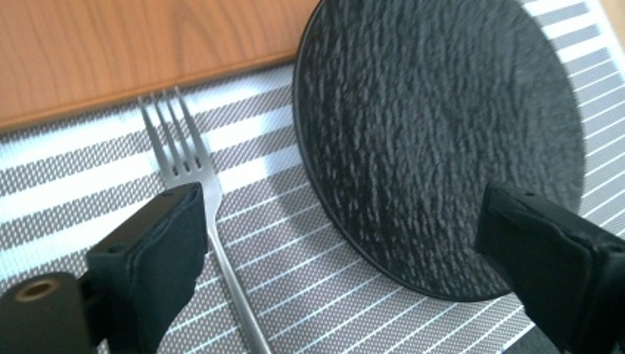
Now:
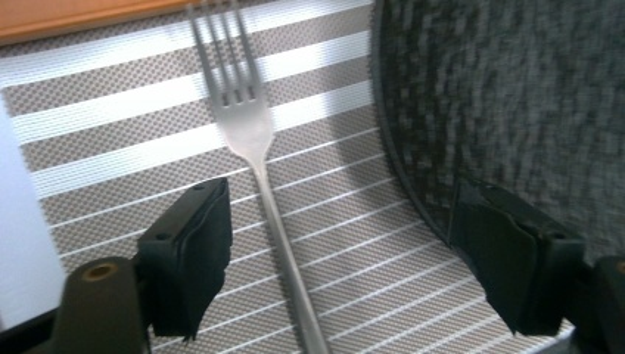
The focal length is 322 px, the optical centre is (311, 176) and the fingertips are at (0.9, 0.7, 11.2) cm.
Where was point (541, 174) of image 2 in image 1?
[454, 203]
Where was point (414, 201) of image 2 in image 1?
[350, 239]
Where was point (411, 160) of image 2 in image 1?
[340, 203]
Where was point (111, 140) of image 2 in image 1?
[67, 218]
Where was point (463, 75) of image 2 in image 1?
[374, 132]
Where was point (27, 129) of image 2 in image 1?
out of view
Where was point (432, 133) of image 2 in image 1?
[356, 179]
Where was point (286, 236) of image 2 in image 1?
[241, 287]
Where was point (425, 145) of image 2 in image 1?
[351, 190]
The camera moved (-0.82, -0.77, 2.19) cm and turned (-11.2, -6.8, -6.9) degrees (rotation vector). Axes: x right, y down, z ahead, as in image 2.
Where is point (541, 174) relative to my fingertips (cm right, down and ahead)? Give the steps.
Same point in image 1: (454, 203)
Lens distortion: small
Without the rotation = (454, 203) rotated by (11.2, 6.8, 6.9) degrees = (501, 160)
Shift in x = 501 - 541 = -40 px
Pixels from centre = 501 - 311 = 190 px
Depth = (focal length × move right - pixels from centre × move ahead) / shift = (322 × (-0.82) - 190 × 2.19) / (-40) = (-264.04 - 416.1) / (-40) = -680.14 / (-40) = 17.0 cm
Right of the camera ≈ 12.3 cm
Down from the camera ≈ -0.1 cm
Offset = (right, down, depth) - fingertips = (12.3, -0.1, 17.0) - (0.9, 0.7, 11.2) = (11.4, -0.8, 5.8) cm
Would closing now pinch that exact spot? no
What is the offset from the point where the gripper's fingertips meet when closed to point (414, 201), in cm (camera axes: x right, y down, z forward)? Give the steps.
Same point in image 1: (350, 239)
Lens distortion: small
Without the rotation = (350, 239) rotated by (11.2, 6.8, 6.9) degrees = (384, 182)
Shift in x = 384 - 414 = -30 px
Pixels from centre = 384 - 311 = 73 px
Depth = (focal length × move right - pixels from centre × move ahead) / shift = (322 × (-0.82) - 73 × 2.19) / (-30) = (-264.04 - 159.87) / (-30) = -423.91 / (-30) = 14.1 cm
Right of the camera = (x - centre x) × depth / focal length = (414 - 311) × 14.1 / 322 = 4.5 cm
Down from the camera = (y - centre y) × depth / focal length = (201 - 176) × 14.1 / 322 = 1.1 cm
Offset = (right, down, depth) - fingertips = (4.5, 1.1, 14.1) - (0.9, 0.7, 11.2) = (3.6, 0.4, 2.9) cm
Would closing now pinch that exact spot? no
